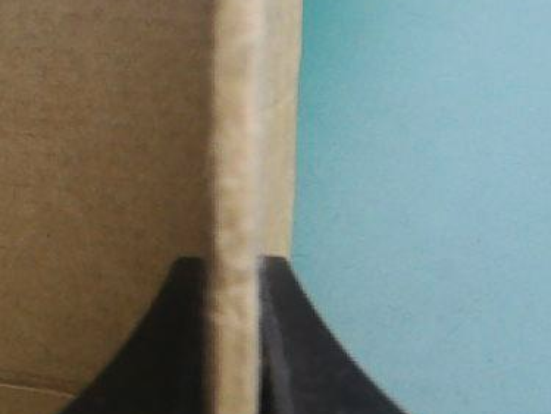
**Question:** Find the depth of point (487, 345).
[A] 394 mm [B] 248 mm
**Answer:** [A]

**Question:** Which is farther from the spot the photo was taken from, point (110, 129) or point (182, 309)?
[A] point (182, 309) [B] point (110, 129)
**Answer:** [B]

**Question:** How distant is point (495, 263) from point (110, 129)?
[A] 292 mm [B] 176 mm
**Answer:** [A]

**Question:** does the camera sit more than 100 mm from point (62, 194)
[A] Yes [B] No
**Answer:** [A]

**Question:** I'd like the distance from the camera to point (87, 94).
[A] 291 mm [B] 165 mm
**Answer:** [B]

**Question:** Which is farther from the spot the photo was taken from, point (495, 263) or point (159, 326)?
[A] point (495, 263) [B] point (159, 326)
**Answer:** [A]

